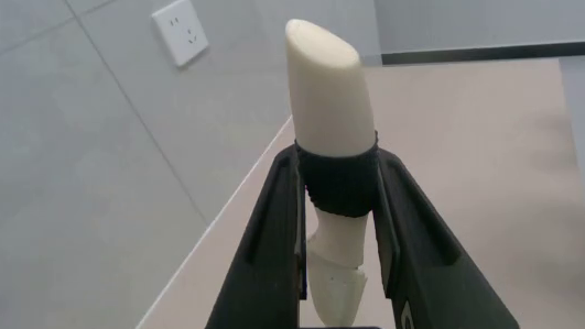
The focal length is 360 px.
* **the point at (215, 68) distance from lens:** 67.9 centimeters
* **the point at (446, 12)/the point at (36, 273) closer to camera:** the point at (36, 273)
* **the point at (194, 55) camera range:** 62.2 centimeters
